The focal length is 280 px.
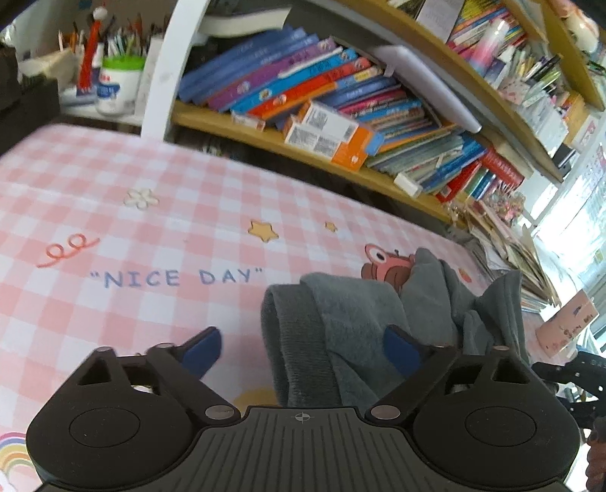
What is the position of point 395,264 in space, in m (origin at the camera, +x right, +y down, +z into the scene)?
(0.130, 0.002, 0.391)

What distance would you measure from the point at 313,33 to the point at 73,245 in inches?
18.77

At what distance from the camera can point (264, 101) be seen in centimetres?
42.2

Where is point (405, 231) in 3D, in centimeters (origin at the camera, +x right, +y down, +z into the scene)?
(18.5, -5.7, 49.6)

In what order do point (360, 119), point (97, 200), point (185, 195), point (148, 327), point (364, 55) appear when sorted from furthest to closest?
point (360, 119)
point (364, 55)
point (185, 195)
point (97, 200)
point (148, 327)

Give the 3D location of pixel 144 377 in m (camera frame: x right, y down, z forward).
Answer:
(-0.052, 0.038, 0.078)

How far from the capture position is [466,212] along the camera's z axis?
23.05 inches

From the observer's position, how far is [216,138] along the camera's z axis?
1.540 ft

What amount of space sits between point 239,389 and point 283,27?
19.37 inches

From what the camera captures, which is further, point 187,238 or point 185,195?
point 185,195

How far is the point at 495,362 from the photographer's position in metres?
0.074

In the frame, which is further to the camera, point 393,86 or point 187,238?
point 393,86

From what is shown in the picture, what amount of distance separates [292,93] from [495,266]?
0.514m

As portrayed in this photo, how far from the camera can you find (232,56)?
0.362 m

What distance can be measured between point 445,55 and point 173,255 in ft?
1.632

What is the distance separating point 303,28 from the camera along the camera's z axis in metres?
0.368

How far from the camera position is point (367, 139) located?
1.454ft

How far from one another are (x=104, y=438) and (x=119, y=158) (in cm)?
36.0

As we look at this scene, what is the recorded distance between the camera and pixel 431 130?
484 mm

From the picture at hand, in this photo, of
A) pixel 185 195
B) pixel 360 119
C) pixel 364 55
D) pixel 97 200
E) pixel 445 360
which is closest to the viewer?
pixel 445 360

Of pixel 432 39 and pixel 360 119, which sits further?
pixel 360 119

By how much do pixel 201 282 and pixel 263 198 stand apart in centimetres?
17.1

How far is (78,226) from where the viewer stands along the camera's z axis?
0.200 meters
